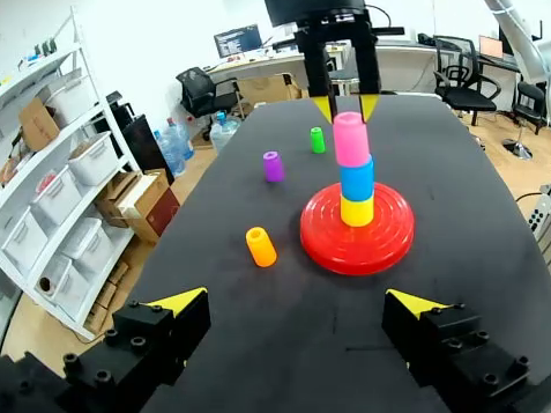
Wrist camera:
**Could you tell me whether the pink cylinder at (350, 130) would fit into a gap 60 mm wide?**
yes

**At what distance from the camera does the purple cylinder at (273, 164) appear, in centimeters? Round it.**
It's about 49 cm away.

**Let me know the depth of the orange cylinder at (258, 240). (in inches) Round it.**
Depth: 12 in.

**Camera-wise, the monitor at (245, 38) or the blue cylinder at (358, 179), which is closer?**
The blue cylinder is in front.

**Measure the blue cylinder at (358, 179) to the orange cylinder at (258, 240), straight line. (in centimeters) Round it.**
About 15 cm, straight-line.

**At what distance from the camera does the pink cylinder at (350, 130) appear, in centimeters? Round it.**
That's 25 cm.

